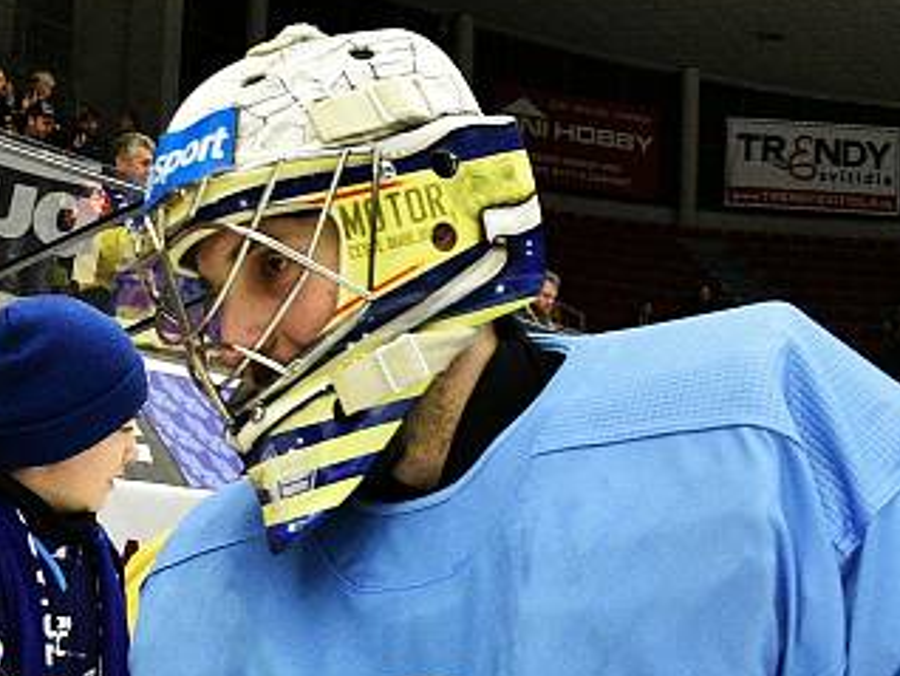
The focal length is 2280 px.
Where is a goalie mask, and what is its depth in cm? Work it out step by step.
Position in the image: (332, 247)
Endpoints: (270, 541), (389, 32)
Span in the image = sqrt((389 - 270)**2 + (541 - 32)**2) = 523 px
Physical span ~ 29.6 cm
Distance from the camera = focal length * physical span / span in the image = 2280 * 29.6 / 523 = 129.0 cm
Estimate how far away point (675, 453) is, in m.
1.154
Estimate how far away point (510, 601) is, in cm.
118.4
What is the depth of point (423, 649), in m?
1.212
